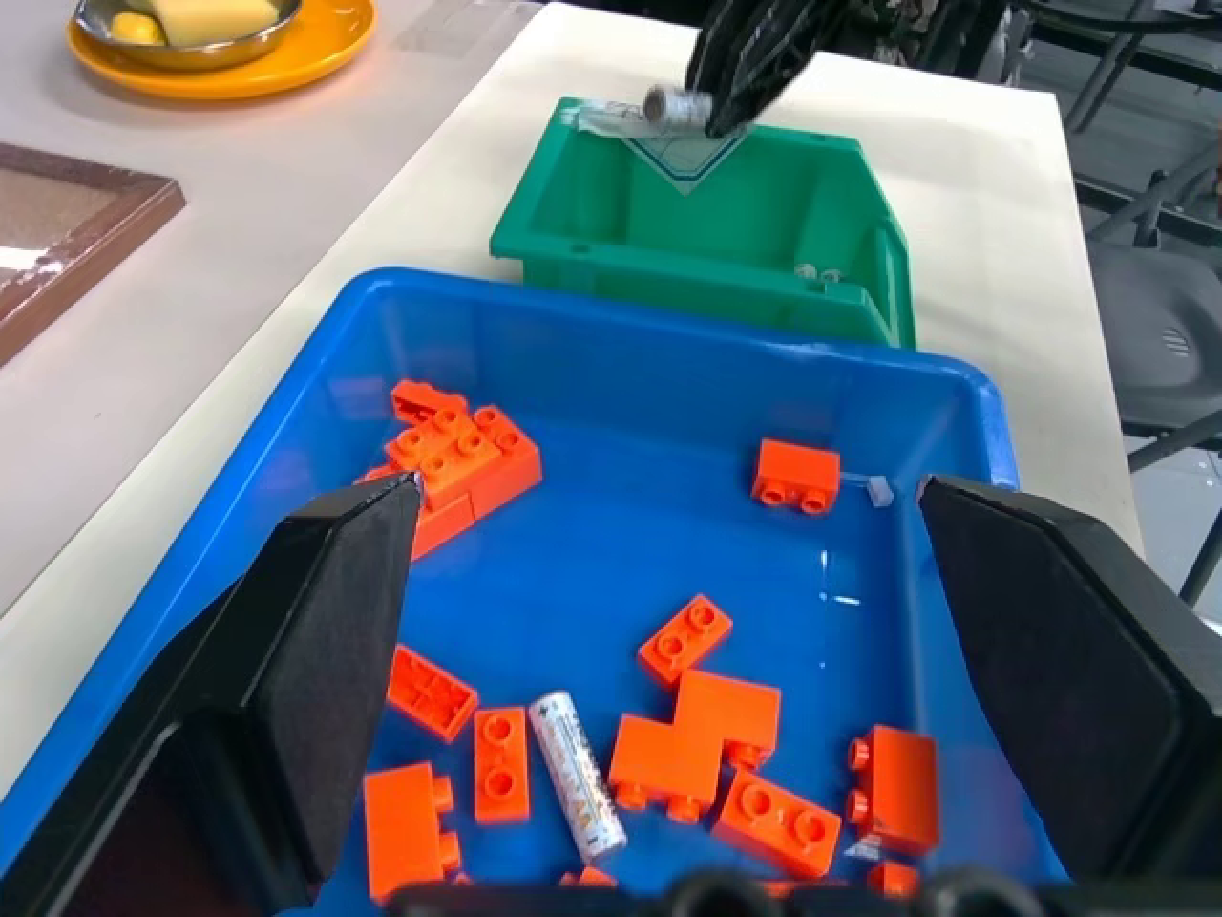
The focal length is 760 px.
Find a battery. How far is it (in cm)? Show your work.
Location: (575, 772)
Edges: (544, 697), (606, 853)
Size in the image = √((606 - 544)² + (853 - 697)²) = 168 px
Real size ≈ 4.5 cm
Depth = focal length × real size / size in the image = 760 × 4.5 / 168 = 20.4 cm
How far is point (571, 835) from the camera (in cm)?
20.6
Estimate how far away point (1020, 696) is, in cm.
7.7
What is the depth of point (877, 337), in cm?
26.4
